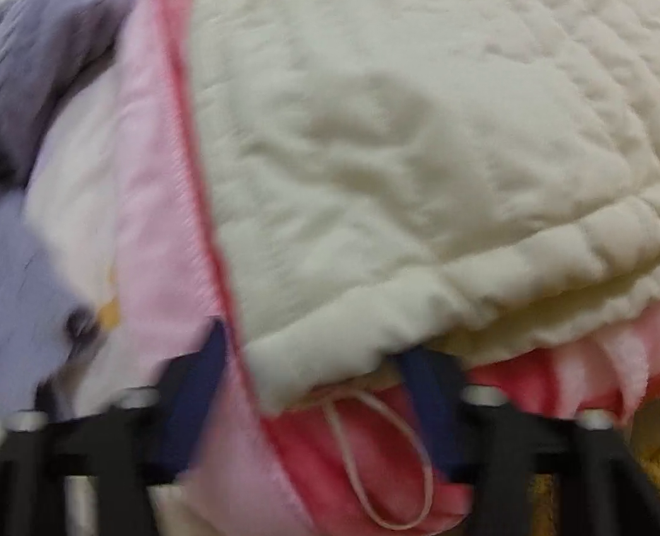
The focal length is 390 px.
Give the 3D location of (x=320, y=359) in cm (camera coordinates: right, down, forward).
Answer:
(-0.3, 2.6, 10.7)

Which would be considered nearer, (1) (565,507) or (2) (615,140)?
(1) (565,507)

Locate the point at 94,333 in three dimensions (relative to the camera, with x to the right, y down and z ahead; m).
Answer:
(-0.119, 0.036, 0.171)

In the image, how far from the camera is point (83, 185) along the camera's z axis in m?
0.201

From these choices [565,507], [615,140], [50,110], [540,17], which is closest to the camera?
[565,507]

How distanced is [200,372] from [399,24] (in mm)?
154

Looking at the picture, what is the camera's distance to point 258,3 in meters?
0.159

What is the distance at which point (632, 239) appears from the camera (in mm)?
98

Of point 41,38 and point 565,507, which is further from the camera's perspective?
point 41,38

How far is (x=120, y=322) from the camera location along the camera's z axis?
176mm

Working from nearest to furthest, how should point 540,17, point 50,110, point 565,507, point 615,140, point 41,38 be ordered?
1. point 565,507
2. point 615,140
3. point 540,17
4. point 41,38
5. point 50,110

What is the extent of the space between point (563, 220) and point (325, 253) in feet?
0.253

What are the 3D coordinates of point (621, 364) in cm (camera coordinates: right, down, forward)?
(10.9, 3.9, 11.3)

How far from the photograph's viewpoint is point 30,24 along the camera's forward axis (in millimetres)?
186

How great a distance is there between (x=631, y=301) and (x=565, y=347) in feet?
0.099

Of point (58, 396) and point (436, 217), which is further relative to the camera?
point (58, 396)

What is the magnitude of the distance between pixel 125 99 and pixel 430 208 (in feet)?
0.607

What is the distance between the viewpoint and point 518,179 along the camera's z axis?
0.110 meters

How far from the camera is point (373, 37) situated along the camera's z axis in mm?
141

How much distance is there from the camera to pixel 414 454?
0.124m

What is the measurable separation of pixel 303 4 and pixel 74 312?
7.41 inches

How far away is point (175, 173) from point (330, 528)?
16.5 cm

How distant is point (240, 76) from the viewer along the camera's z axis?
140mm
